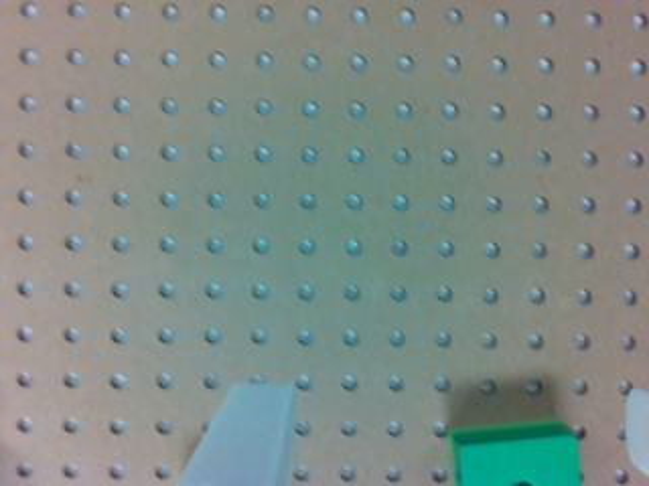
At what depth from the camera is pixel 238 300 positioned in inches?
13.43

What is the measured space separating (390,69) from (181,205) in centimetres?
13.5

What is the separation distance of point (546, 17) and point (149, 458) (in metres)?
0.323

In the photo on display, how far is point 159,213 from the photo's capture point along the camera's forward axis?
339mm

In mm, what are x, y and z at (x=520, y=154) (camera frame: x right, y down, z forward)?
(105, -47, 339)

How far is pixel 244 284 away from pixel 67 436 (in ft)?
0.417

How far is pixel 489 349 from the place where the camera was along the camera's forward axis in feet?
1.125

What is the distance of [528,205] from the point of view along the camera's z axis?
1.117 ft

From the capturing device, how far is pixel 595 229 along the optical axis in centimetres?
34.1

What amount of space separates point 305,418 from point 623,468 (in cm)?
17.8

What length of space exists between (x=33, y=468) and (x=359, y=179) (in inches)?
9.42

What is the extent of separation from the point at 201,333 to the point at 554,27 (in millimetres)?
253

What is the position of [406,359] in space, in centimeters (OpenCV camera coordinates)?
(4.4, 6.5, 34.2)

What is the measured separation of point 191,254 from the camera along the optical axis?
340mm

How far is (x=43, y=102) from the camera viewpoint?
1.106 ft

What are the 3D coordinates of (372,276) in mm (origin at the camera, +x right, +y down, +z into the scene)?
(25, 19, 341)

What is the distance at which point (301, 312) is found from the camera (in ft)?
1.120

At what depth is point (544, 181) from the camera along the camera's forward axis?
340 millimetres
